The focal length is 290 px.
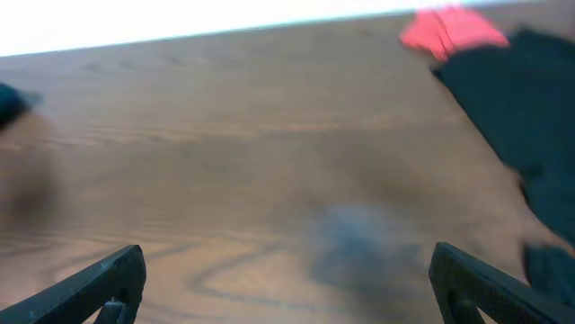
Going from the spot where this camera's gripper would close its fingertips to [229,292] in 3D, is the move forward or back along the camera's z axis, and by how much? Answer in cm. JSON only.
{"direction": "forward", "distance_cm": 22.2}

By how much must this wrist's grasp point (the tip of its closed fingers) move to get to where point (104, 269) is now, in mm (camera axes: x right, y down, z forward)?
(-47, -6, -19)

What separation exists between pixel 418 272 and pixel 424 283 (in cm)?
1.1

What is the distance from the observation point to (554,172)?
0.335m

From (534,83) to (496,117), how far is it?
8.8 cm

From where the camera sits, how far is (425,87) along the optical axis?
1.552ft

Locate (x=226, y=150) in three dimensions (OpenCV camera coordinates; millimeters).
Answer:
(-89, -15, 447)

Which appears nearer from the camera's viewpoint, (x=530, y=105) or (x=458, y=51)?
(x=530, y=105)

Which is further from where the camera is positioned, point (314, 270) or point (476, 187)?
point (476, 187)

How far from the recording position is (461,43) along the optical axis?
1.621ft

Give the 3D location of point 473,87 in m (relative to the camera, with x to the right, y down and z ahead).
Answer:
(0.286, -0.110, 0.437)

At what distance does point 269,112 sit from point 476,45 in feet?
1.192

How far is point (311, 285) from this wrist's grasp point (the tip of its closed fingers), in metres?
0.239

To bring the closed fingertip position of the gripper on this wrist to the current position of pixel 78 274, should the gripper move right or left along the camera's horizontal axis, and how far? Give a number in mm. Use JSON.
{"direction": "left", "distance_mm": 51}

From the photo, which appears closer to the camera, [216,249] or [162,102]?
[216,249]

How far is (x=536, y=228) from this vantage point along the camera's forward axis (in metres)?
0.314

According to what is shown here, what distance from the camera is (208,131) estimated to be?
1.569 feet

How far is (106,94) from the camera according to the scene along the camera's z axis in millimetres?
590

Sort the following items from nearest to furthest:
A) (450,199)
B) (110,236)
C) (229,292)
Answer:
(229,292) < (450,199) < (110,236)

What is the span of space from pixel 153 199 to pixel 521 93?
0.545 metres

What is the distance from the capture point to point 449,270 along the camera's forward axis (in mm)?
85

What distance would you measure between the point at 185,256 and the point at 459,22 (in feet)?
1.965

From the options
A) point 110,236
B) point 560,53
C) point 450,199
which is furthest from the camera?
point 560,53

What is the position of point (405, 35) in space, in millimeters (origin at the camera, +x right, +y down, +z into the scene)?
(231, -240, 555)

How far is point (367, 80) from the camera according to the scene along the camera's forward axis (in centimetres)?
50.2

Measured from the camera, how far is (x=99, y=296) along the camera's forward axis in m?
0.073

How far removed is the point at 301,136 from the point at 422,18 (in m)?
0.369
